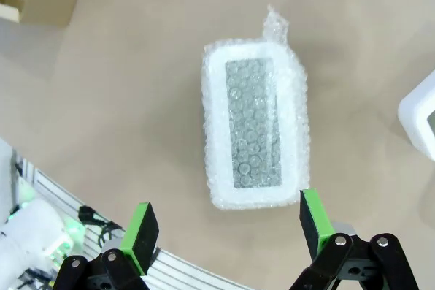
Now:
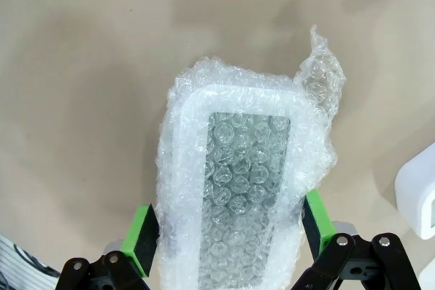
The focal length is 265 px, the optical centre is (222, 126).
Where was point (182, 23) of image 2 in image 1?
[210, 28]
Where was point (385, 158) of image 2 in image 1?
[380, 94]
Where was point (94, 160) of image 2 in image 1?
[167, 124]
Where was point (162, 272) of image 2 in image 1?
[208, 172]
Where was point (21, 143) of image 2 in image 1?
[116, 122]
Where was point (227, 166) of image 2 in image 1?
[237, 88]
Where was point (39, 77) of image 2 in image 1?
[128, 75]
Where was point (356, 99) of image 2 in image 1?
[336, 51]
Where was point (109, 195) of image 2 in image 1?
[178, 150]
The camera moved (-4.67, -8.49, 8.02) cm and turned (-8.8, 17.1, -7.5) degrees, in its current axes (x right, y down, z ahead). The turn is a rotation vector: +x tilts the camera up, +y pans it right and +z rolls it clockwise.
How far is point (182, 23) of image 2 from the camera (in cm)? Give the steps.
Same point in image 1: (210, 28)
Lens distortion: too large to triangulate
Estimated depth ≈ 15.3 cm
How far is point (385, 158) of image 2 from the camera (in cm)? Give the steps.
Same point in image 1: (380, 94)
Lens distortion: too large to triangulate
Estimated depth ≈ 19.9 cm
